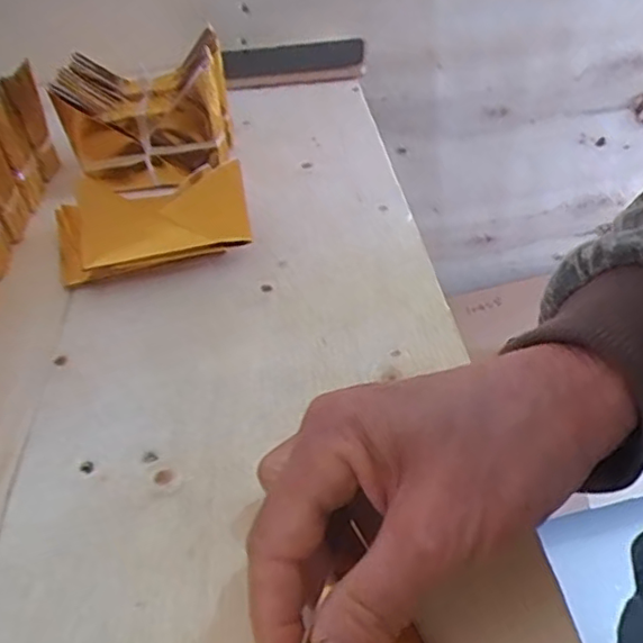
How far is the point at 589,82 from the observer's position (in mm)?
726

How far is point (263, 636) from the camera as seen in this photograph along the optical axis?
0.632 ft

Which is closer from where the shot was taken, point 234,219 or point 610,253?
point 610,253

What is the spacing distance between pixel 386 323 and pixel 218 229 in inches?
4.28

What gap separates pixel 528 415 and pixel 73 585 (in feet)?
0.567

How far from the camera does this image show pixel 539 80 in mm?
718

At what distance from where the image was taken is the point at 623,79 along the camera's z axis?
72.5cm

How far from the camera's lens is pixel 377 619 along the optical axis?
183 millimetres

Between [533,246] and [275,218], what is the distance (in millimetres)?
533

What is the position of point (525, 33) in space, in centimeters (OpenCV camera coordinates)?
(20.5, -28.9, 67.4)

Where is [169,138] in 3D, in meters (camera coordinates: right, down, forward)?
(-0.099, -0.118, 0.436)

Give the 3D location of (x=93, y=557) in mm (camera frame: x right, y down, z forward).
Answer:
(-85, 88, 251)

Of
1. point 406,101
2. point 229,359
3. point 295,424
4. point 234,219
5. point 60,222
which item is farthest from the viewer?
point 406,101

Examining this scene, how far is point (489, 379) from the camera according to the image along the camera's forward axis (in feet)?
0.641

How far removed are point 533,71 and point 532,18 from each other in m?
0.058

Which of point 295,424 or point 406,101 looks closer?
point 295,424

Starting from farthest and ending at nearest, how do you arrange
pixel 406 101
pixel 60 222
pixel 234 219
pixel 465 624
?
1. pixel 406 101
2. pixel 60 222
3. pixel 234 219
4. pixel 465 624

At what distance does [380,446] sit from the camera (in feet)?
0.625

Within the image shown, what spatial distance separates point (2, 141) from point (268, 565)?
1.105ft

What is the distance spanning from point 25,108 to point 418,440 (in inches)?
15.05

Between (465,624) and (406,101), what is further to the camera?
(406,101)

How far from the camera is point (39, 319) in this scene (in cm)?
36.1

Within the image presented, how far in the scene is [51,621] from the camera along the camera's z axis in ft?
0.766
